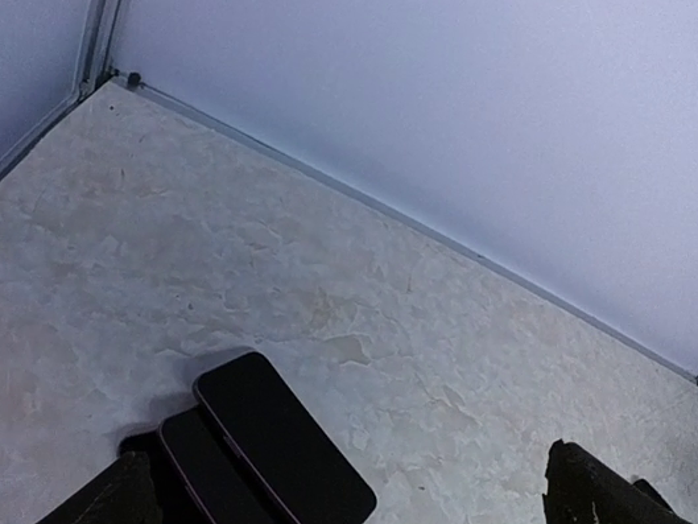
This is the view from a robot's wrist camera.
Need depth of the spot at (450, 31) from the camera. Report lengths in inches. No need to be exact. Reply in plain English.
16 inches, roughly.
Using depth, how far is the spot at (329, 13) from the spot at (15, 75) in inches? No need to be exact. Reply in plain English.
About 12 inches, straight-line.
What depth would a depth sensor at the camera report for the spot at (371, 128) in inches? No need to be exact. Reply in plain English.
Somewhere near 20 inches.
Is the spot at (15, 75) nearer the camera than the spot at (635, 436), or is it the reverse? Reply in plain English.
Pretty sure it's the spot at (15, 75).
